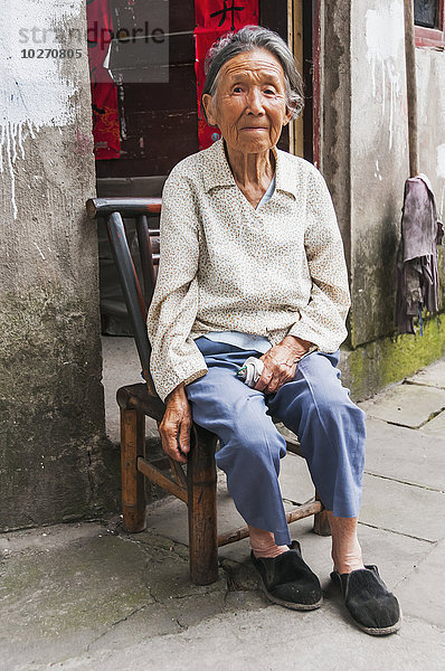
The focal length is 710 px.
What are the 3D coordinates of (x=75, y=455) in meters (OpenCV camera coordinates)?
(-0.56, 0.46, 2.70)

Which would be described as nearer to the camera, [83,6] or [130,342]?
[83,6]

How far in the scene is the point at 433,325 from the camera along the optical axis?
489 centimetres

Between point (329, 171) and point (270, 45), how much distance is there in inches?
62.2

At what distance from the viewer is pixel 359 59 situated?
371cm

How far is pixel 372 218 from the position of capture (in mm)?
3971

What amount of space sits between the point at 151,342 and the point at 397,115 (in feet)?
8.13

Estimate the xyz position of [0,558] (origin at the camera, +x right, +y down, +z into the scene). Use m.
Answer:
(-0.77, 0.78, 2.47)

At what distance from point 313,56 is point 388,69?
50 cm

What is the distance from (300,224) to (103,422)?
42.5 inches

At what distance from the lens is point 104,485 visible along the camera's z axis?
109 inches

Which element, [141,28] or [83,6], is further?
[141,28]

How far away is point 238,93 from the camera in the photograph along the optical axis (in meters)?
2.25

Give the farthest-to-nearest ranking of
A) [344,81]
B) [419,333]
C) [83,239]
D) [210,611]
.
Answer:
[419,333]
[344,81]
[83,239]
[210,611]

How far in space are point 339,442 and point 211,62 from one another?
4.27 feet

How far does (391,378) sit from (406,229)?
957 millimetres

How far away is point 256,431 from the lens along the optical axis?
80.3 inches

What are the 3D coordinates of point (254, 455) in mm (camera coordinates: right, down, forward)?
(90, 341, 2018)

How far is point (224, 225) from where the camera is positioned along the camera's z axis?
7.59 ft

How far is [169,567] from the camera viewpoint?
7.91 ft

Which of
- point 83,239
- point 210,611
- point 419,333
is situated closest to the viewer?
point 210,611

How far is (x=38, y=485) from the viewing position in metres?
2.64

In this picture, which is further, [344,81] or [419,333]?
[419,333]
